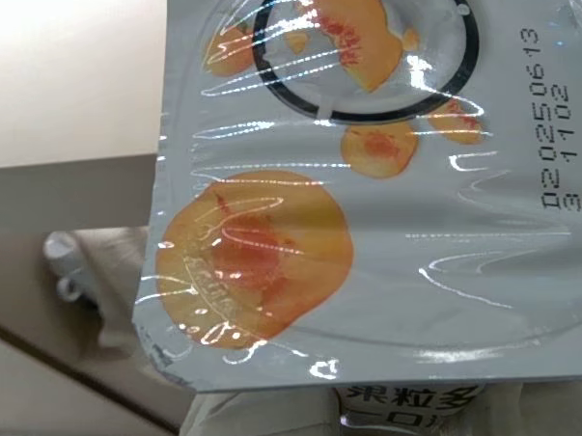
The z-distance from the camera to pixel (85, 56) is 528 millimetres.
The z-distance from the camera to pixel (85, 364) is 973 millimetres.
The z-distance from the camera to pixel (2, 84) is 541 millimetres.
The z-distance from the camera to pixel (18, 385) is 1020 millimetres.
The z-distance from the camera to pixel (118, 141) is 456 millimetres.
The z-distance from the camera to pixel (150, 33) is 517 millimetres.
